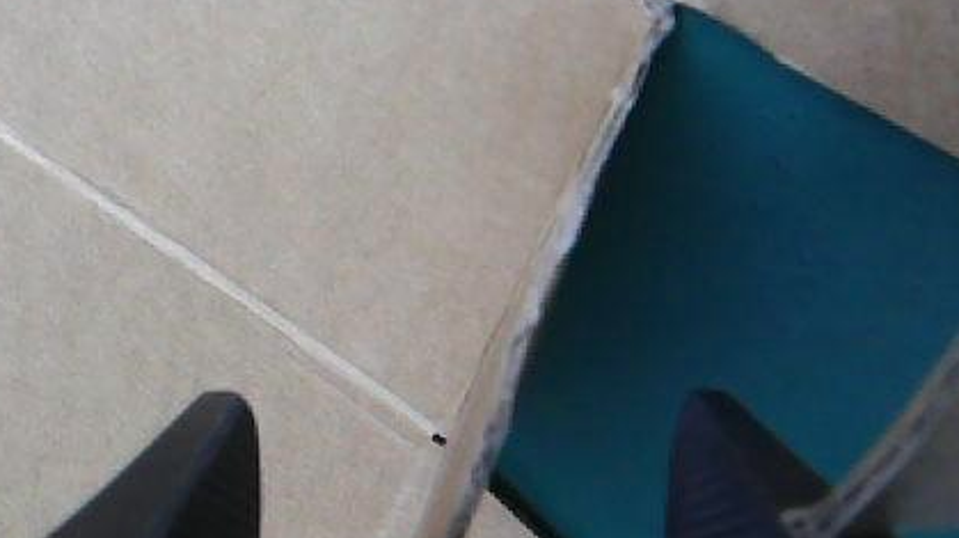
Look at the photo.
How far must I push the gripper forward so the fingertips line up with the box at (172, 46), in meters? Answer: Approximately 0.093m
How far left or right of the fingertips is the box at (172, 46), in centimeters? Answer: Left by 5.0cm
